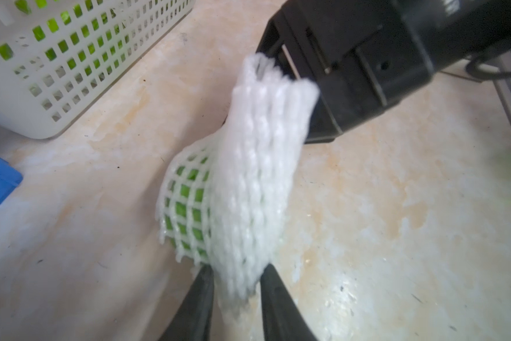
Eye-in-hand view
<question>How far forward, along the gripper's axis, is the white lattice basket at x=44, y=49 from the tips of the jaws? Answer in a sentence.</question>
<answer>The forward distance from the fingertips along the approach axis to the white lattice basket is 0.083m.</answer>
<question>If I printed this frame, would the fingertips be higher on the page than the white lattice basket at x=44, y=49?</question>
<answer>No.</answer>
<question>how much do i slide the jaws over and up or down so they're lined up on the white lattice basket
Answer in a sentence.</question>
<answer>To aim the arm at the white lattice basket, jog it 0.125m left and 0.094m up.</answer>
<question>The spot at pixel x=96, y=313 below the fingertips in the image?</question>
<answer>Yes.</answer>
